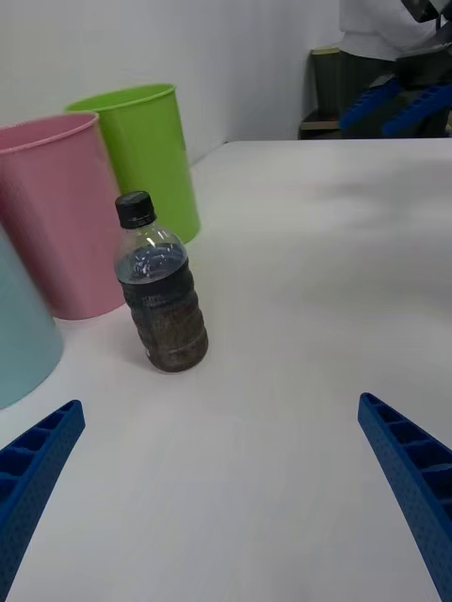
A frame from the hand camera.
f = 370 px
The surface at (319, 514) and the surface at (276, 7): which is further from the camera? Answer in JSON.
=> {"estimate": "surface at (276, 7)"}
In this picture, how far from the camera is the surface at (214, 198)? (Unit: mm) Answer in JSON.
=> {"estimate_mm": 740}
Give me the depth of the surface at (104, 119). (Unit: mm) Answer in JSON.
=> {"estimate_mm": 467}
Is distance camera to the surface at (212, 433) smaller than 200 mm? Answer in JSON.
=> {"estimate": false}
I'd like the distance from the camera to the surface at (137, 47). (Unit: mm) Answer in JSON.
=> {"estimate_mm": 699}
